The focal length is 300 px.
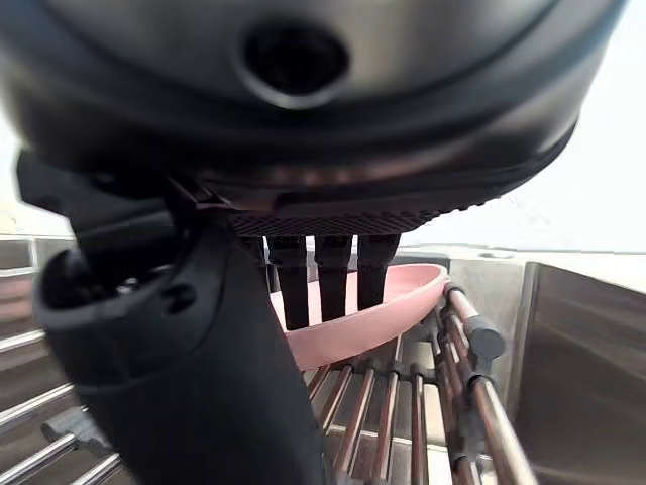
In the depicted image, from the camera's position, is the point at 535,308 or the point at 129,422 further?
the point at 535,308

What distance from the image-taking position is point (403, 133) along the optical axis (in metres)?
0.050

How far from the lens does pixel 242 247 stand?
67 mm

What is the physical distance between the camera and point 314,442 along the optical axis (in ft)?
0.249

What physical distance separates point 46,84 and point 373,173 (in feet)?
0.168

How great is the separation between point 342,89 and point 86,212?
0.046 meters

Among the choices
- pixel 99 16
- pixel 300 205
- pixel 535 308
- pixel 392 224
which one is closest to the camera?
pixel 99 16

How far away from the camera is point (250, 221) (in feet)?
0.249

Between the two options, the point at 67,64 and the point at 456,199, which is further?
the point at 456,199

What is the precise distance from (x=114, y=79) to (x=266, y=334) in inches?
1.98

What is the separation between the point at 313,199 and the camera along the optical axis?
0.205 ft

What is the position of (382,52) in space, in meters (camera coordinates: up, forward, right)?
(0.028, 0.043, 0.008)

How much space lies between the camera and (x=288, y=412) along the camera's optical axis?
67 mm

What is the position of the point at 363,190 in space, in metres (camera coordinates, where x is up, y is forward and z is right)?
(0.013, 0.061, 0.008)

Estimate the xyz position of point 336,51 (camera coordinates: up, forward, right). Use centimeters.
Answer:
(2.8, 4.3, 0.2)

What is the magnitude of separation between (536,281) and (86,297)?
0.323 metres

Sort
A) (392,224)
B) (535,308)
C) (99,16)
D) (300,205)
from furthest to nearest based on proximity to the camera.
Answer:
(535,308) → (392,224) → (300,205) → (99,16)

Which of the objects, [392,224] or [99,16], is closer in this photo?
[99,16]

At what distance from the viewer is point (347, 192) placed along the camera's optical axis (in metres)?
0.061

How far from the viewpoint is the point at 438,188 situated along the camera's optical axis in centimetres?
6.2

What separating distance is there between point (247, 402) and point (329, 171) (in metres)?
0.046

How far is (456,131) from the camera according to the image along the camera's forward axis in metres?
0.051
